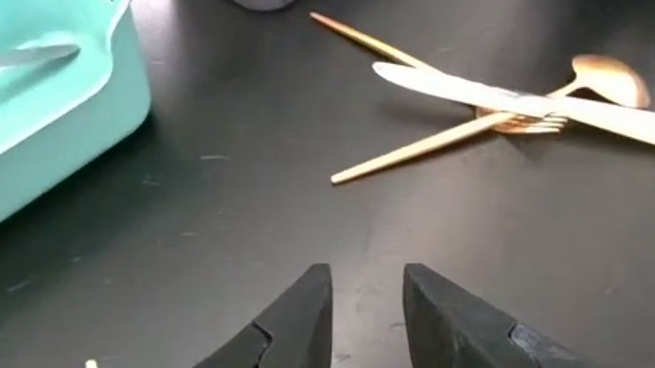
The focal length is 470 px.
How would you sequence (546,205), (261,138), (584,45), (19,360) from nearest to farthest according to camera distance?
(19,360)
(546,205)
(261,138)
(584,45)

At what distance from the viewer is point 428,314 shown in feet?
0.272

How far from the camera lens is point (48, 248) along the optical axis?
243 mm

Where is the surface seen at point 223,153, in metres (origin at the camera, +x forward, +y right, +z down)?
(0.275, -0.061, -0.017)

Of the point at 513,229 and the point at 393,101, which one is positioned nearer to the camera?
the point at 513,229

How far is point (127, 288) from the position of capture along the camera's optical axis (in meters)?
0.229

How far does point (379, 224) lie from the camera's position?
0.246 m

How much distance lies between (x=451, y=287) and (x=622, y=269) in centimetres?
18.4

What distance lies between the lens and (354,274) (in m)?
0.231

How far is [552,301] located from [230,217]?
0.165m

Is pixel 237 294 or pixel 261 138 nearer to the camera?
pixel 237 294

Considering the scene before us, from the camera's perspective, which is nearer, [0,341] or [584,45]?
[0,341]

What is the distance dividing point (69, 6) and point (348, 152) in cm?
20.1

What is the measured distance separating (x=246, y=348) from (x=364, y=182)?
20.0 cm

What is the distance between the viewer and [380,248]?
23.8cm

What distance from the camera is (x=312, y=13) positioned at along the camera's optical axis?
34.2 cm

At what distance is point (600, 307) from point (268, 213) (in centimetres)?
16.8

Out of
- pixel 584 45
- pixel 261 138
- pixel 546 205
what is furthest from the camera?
pixel 584 45

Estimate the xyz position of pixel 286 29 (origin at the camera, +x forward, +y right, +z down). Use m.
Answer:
(0.336, -0.029, -0.108)

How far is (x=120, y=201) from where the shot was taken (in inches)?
10.16

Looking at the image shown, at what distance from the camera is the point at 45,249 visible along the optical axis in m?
0.242

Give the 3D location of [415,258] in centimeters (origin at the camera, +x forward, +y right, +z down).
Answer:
(23.5, 4.4, 3.7)

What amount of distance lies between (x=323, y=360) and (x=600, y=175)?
0.239 m
